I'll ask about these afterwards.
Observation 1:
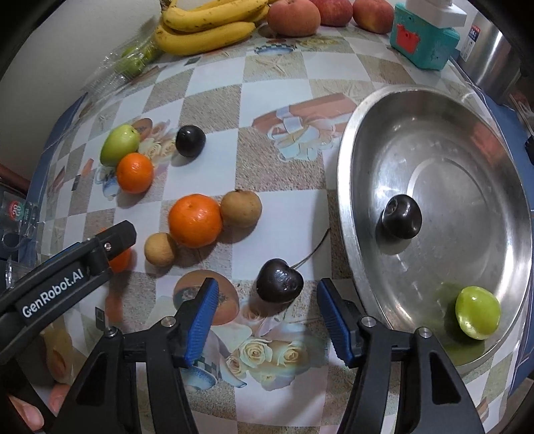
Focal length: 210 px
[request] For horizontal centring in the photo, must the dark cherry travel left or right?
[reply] Left.
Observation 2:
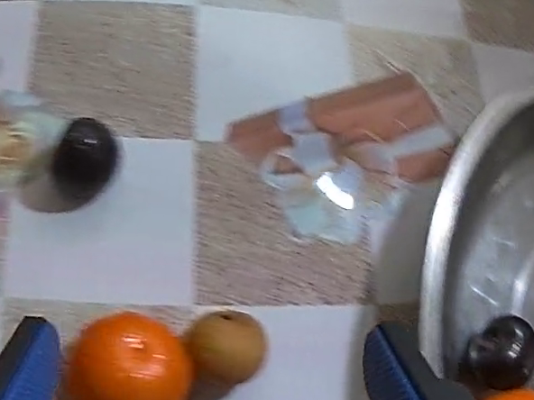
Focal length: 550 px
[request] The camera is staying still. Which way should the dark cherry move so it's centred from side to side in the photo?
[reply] Right.
